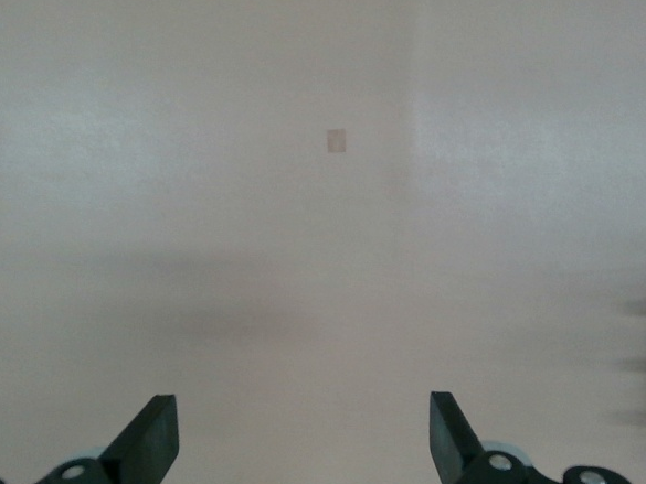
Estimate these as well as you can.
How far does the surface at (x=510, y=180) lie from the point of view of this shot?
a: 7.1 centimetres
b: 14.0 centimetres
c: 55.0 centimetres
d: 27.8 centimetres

c

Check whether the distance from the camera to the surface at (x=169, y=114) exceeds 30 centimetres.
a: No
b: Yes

b

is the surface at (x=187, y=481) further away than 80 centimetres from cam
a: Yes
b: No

b

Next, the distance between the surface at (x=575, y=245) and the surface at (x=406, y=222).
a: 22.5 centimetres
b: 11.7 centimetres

a

